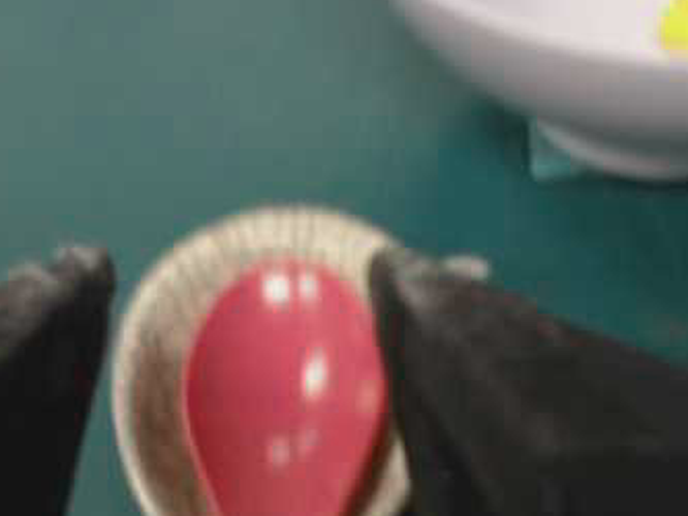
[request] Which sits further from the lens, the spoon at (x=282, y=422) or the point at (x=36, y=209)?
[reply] point at (x=36, y=209)
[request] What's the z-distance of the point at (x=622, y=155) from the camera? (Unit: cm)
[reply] 30.0
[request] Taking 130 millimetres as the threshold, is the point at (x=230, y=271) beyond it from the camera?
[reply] yes
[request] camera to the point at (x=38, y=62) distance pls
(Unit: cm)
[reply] 36.0
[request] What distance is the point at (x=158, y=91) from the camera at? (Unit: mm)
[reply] 348
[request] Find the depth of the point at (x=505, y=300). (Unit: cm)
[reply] 12.9
